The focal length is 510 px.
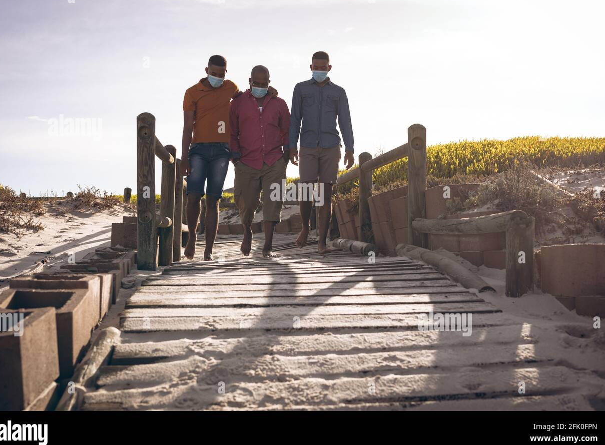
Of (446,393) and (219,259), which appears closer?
(446,393)

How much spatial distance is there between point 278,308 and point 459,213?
2.48 m

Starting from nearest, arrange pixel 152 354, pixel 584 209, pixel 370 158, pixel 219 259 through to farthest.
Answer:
1. pixel 152 354
2. pixel 584 209
3. pixel 219 259
4. pixel 370 158

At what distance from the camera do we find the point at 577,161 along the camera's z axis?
8442mm

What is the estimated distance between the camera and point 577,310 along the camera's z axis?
10.7 ft

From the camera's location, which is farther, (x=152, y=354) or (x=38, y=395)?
(x=152, y=354)

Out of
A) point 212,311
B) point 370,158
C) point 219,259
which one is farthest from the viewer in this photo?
point 370,158

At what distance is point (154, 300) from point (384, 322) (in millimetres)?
1443

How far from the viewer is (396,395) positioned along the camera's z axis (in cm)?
222

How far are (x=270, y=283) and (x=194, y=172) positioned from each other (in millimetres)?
2053

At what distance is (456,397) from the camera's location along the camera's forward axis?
2.24m

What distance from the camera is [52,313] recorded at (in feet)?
7.18

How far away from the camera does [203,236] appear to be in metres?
12.5

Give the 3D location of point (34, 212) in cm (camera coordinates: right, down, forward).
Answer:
(-517, -19, 980)

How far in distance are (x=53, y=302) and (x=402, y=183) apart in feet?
21.3

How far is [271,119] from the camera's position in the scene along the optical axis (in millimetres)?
5530

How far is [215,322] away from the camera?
2.84 m

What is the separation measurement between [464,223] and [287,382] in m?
2.51

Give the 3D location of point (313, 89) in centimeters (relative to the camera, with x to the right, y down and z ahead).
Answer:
(12, -148, 565)

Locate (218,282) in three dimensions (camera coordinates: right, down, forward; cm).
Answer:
(-62, 44, 378)

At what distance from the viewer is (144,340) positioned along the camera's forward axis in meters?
2.66

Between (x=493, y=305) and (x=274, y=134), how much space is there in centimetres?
311
